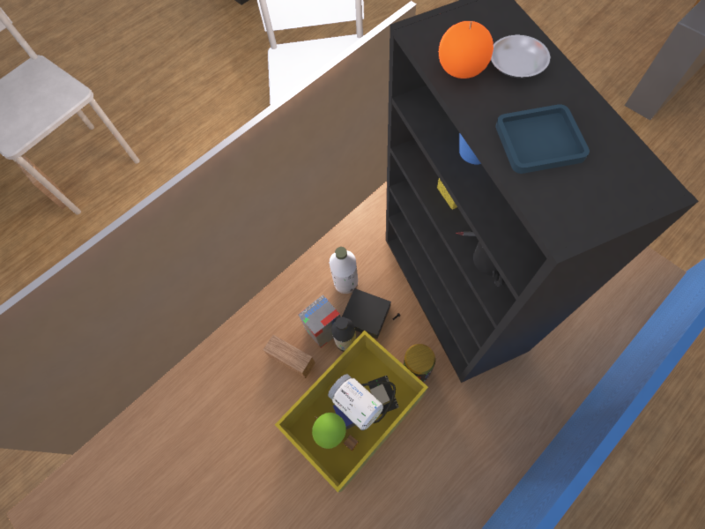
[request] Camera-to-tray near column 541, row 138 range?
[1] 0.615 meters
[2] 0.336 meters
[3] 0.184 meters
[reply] 1
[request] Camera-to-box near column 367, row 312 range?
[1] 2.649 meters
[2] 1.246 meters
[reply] 2
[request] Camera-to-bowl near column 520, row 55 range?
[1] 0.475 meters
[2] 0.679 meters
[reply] 2
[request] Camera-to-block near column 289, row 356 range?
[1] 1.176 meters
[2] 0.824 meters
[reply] 1
